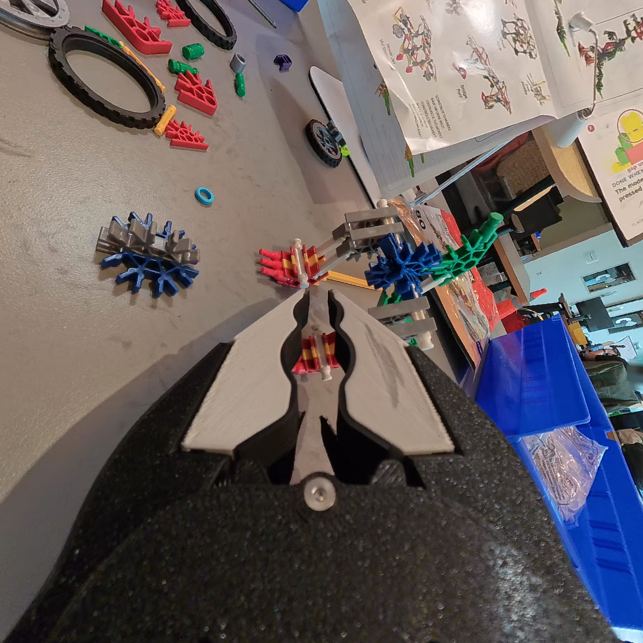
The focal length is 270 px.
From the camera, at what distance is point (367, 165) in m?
0.336

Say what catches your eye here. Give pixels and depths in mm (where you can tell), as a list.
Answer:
- open instruction booklet [452,69]: 187 mm
- built model [400,264]: 129 mm
- small wheel [325,142]: 267 mm
- light-blue ring [204,196]
- black tyre ring [104,78]

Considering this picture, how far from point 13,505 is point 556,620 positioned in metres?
0.125

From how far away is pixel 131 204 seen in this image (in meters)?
0.123

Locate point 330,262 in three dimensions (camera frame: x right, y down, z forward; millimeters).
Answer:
(5, -35, 159)

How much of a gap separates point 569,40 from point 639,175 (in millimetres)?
130

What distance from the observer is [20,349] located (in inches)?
3.36

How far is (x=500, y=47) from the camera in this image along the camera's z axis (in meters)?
0.193

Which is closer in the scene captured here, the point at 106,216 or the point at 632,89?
the point at 106,216

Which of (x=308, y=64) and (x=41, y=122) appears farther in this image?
(x=308, y=64)

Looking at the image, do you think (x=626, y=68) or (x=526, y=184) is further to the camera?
(x=526, y=184)

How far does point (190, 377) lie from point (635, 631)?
55.0 centimetres

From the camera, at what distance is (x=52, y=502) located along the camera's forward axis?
3.15 inches

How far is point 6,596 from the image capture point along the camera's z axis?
0.070m

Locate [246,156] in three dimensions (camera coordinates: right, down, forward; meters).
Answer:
(-0.052, -0.115, 0.188)

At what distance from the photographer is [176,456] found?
0.201 feet

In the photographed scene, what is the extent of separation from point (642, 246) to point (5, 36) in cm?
758.3

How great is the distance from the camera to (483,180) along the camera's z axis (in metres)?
1.651
